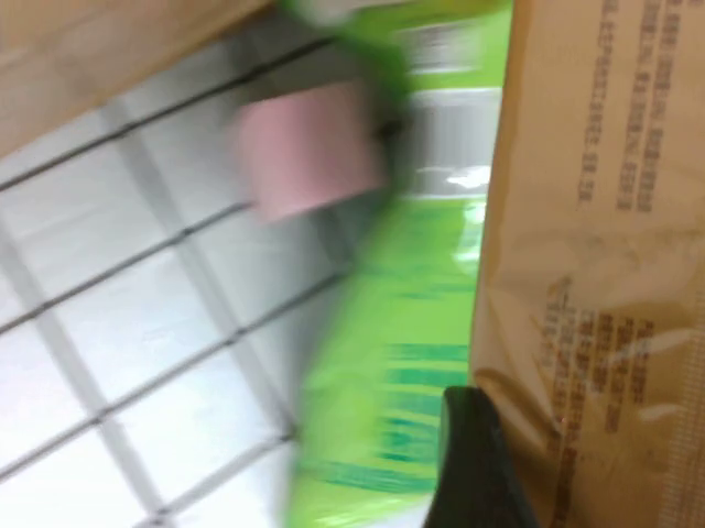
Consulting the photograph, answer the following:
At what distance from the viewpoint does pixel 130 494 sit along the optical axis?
0.226 meters

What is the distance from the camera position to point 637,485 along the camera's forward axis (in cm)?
10.3

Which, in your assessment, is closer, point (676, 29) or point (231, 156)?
point (676, 29)

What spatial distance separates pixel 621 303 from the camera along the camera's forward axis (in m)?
0.098

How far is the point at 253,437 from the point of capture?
24.0 centimetres

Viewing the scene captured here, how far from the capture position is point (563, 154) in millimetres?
97

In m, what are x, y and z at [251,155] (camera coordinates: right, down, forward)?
(-0.032, -0.039, 0.221)

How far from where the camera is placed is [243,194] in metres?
0.243

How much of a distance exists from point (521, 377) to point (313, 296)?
0.151m

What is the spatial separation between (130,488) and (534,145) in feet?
0.611

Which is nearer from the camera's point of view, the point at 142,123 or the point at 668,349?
the point at 668,349

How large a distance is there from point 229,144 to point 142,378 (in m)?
0.089

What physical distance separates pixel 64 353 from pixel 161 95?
95 mm

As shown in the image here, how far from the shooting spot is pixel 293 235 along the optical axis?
249 millimetres

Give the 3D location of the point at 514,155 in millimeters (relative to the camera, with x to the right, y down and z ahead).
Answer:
(25, -18, 100)

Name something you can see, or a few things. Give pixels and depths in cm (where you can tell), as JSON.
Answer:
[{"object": "green bag", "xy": [396, 362]}, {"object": "tan packet", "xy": [595, 219], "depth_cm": 9.7}]

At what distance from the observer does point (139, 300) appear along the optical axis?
0.755 ft

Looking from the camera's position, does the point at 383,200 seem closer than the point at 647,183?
No
